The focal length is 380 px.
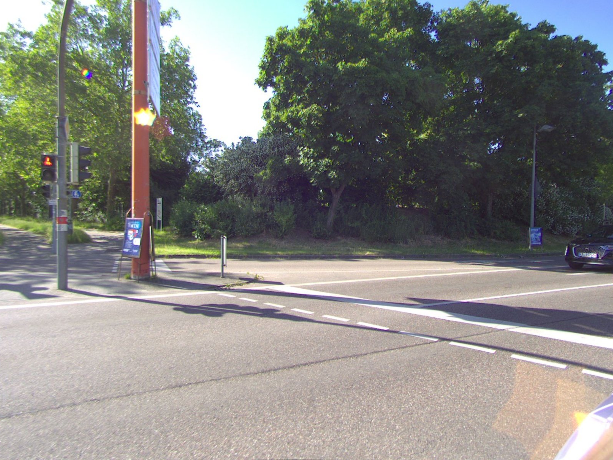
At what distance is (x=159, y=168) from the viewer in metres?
34.3

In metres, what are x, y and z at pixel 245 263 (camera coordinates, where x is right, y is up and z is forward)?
(-2.12, -1.13, 13.12)

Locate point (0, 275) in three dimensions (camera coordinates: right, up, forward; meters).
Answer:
(-8.09, -1.15, 9.84)

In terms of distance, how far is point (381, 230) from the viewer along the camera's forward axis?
19.1 metres

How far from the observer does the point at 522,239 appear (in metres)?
22.2

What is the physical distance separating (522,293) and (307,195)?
617 inches

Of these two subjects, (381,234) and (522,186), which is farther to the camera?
(522,186)

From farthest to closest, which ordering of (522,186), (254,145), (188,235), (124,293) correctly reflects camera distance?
(522,186)
(188,235)
(254,145)
(124,293)

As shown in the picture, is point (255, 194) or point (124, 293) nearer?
point (124, 293)

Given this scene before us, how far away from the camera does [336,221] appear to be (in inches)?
796

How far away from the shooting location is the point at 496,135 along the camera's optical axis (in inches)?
766

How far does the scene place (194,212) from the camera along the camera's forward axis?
2138 cm

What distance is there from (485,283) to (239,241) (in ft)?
39.7

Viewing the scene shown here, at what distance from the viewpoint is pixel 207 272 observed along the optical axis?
10400mm

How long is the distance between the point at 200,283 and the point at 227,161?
581 inches

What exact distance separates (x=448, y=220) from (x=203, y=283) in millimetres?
16343

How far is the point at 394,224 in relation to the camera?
19648mm

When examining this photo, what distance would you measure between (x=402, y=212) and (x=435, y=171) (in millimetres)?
4675

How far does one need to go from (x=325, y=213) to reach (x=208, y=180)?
357 inches

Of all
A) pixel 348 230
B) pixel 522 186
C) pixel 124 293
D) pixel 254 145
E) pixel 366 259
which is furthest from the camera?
pixel 522 186

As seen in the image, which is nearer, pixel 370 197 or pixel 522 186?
pixel 370 197

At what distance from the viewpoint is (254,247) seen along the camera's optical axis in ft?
57.4

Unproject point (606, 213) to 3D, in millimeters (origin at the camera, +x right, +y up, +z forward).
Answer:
(22330, 1200, 28923)
